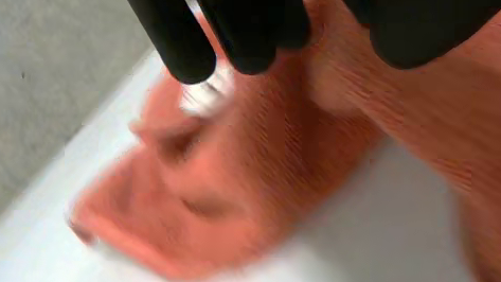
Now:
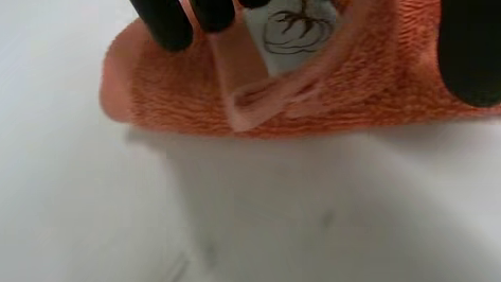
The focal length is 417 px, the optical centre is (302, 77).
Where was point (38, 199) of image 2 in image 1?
out of view
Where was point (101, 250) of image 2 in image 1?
out of view
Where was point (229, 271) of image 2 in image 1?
out of view
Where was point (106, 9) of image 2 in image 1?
[105, 274]
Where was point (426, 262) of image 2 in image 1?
out of view
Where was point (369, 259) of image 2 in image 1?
out of view
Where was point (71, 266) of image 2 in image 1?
out of view
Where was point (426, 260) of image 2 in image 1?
out of view
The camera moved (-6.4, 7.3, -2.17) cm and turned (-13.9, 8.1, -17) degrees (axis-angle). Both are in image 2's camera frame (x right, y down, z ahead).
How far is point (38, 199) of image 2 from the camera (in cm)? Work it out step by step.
Same point in image 1: out of view, so can't triangulate
Depth: about 23.4 cm
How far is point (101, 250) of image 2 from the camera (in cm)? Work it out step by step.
Same point in image 1: out of view, so can't triangulate
Depth: about 20.8 cm
